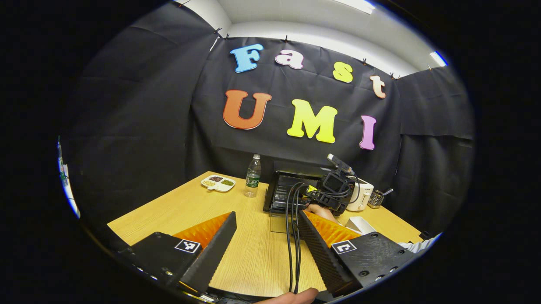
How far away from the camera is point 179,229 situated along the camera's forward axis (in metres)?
0.258

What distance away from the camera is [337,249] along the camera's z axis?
0.059 m

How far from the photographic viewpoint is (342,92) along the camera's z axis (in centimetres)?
87.9

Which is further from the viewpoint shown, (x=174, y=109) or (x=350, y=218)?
(x=174, y=109)

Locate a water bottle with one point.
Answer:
(253,176)

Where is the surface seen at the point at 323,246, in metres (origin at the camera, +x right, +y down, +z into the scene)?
(0.037, 0.075, 0.072)

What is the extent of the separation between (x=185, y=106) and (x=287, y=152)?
28.96 inches

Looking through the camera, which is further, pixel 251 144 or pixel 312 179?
pixel 251 144

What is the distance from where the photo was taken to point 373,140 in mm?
844

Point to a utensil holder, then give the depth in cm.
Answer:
(377, 198), 53.0 cm

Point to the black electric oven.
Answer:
[284, 189]

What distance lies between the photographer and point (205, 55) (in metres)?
0.691

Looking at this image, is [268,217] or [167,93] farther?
[167,93]

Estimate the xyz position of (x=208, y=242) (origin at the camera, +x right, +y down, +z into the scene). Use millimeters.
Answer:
(-47, 77, 76)

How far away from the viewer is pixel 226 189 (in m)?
0.574

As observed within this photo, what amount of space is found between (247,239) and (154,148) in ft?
2.263

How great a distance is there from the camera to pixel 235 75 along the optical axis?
813 millimetres

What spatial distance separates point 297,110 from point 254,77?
1.307ft

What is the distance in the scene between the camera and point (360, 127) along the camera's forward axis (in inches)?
33.33

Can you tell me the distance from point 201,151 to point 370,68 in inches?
66.55
